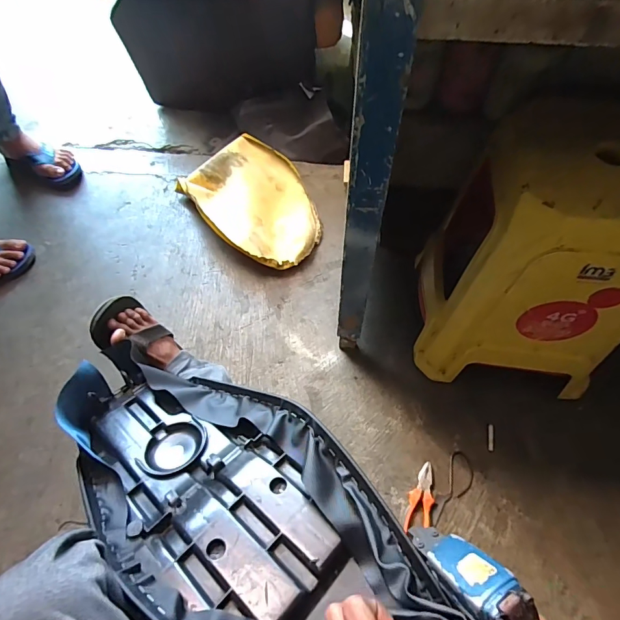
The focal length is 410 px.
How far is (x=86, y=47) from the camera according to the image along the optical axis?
73.60 inches

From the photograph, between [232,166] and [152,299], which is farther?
[232,166]

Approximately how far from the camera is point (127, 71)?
178.7 centimetres

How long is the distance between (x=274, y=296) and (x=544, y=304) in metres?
0.597

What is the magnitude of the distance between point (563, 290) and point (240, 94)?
4.350ft

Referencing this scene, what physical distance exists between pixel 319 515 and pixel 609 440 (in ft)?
2.256

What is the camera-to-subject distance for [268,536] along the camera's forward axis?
0.475 m

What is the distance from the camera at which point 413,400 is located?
0.895 metres

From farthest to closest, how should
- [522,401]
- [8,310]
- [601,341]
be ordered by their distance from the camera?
[8,310] > [522,401] > [601,341]

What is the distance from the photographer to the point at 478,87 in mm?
767

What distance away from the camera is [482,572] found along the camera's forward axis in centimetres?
35.7

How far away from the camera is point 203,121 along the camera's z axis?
5.198 feet

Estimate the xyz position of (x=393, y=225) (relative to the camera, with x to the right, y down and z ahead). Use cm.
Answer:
(22.4, -22.7, 110.0)

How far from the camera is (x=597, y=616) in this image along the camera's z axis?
0.702m

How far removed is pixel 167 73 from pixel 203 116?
184 millimetres

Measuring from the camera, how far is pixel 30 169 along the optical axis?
1246 millimetres

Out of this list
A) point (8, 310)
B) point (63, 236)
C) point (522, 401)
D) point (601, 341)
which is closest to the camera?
point (601, 341)

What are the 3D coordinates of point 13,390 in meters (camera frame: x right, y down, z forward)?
(-0.649, 0.176, 0.900)

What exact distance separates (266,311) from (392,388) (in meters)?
0.351

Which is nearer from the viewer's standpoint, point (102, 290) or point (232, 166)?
point (102, 290)

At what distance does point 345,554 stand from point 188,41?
1.562m

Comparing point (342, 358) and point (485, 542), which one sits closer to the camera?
point (485, 542)

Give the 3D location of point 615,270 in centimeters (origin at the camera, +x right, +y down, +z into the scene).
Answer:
(42.9, -5.6, 57.8)
